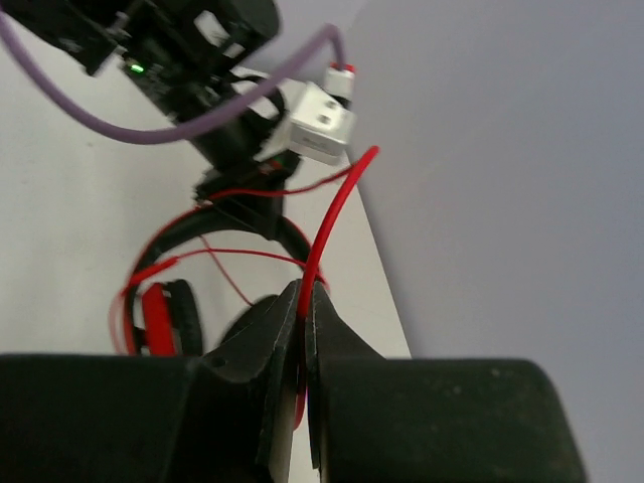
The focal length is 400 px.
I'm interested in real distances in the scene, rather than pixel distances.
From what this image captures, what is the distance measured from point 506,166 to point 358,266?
0.302m

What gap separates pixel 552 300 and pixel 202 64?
0.490 metres

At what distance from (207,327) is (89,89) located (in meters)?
0.425

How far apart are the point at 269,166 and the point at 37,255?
35.4cm

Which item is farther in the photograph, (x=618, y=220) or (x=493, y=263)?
(x=493, y=263)

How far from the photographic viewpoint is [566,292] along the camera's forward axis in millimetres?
493

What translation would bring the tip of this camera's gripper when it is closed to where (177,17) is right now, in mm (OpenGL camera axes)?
(-87, 165, -102)

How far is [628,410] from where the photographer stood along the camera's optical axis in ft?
1.443

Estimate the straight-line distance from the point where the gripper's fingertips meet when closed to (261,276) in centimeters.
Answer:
48.2

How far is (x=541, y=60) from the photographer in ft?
1.686

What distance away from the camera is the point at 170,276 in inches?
21.63

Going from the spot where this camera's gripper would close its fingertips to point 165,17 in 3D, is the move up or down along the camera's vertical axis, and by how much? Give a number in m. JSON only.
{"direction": "up", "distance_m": 0.165}

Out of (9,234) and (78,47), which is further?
(9,234)

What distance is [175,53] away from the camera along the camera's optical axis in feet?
0.898

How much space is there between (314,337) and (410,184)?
65.5 centimetres

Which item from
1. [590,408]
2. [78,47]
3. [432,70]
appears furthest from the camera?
[432,70]

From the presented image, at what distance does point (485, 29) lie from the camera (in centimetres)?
57.7

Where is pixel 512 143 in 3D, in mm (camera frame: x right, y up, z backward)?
(267, 146, -550)

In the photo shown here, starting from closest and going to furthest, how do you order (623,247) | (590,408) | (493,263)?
(623,247)
(590,408)
(493,263)

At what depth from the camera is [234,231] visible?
63.4 centimetres

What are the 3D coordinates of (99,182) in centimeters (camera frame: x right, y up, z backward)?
(-32.0, 9.3, -55.9)

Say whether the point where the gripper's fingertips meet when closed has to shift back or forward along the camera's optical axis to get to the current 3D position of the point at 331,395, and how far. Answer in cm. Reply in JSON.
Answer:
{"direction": "back", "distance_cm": 11.7}

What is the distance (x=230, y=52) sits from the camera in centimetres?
27.1

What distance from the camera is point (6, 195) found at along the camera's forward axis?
1.616ft

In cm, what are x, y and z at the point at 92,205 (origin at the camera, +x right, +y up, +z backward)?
(-31.8, 5.8, -54.0)

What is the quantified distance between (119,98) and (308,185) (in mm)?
352

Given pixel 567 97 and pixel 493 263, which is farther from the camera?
pixel 493 263
